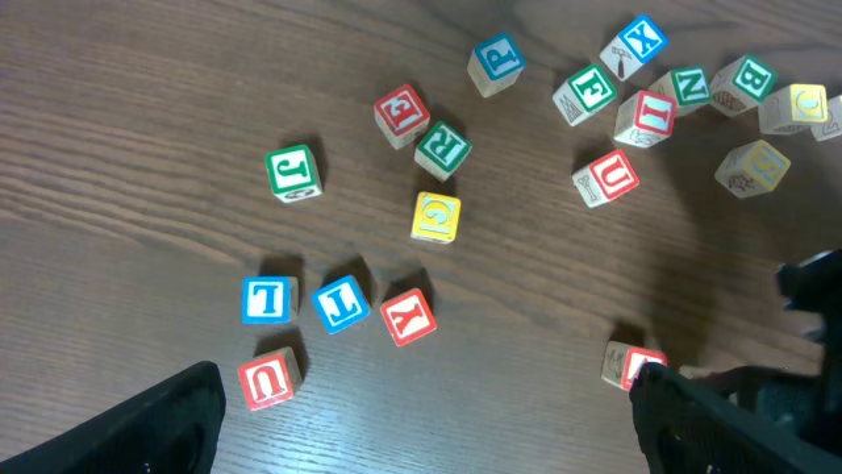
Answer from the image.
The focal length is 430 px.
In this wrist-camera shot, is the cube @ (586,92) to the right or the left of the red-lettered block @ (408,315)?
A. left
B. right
B
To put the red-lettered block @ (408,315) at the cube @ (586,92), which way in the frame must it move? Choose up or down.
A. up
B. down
A
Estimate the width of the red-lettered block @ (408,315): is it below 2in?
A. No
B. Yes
B
